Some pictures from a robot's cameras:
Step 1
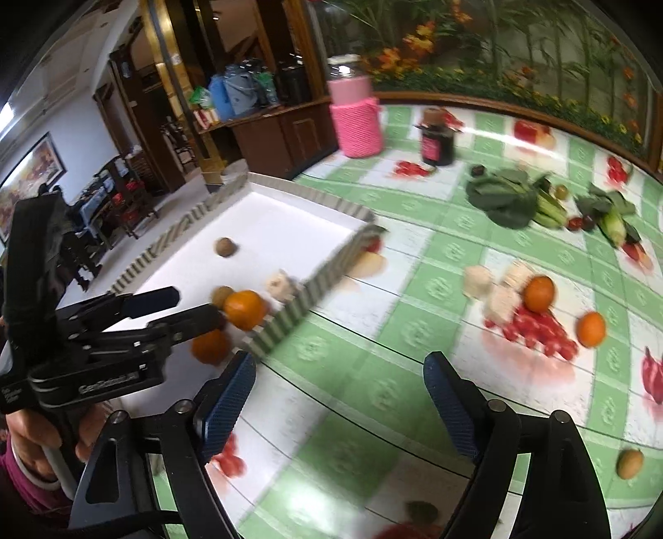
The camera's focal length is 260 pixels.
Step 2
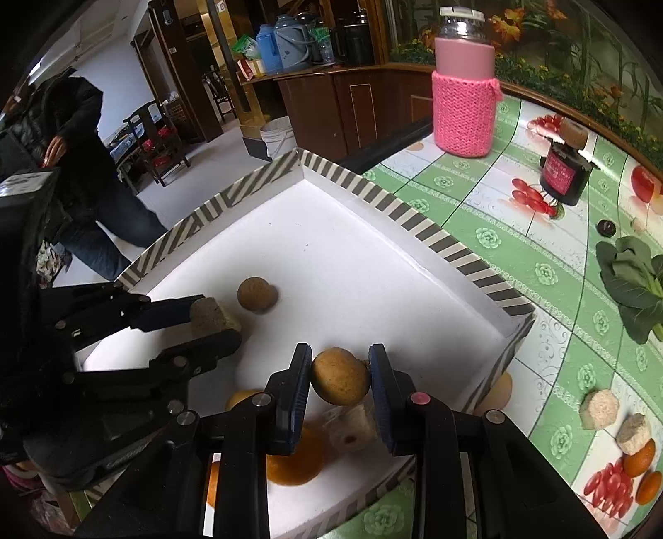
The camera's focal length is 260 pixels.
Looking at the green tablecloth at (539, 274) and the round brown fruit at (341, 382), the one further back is the green tablecloth.
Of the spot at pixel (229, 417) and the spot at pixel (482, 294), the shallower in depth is the spot at pixel (229, 417).
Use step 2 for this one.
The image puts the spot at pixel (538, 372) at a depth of 0.118 m.
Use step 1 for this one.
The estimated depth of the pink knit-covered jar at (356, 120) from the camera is 0.345 m.
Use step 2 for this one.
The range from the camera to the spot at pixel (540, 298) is 0.144 m.
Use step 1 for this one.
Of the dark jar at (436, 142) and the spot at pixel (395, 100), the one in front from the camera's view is the dark jar at (436, 142).
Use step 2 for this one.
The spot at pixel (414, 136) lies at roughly 0.282 m from the camera.
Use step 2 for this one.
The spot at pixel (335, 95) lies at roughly 0.992 m from the camera.
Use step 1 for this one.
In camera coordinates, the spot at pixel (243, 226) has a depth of 0.308 m.
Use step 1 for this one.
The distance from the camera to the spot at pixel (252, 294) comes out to 0.203 m.
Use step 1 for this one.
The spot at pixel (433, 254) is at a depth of 0.233 m.
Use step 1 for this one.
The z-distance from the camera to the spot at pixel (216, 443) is 0.065 m.
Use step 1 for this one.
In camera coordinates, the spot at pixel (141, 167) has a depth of 2.555 m.
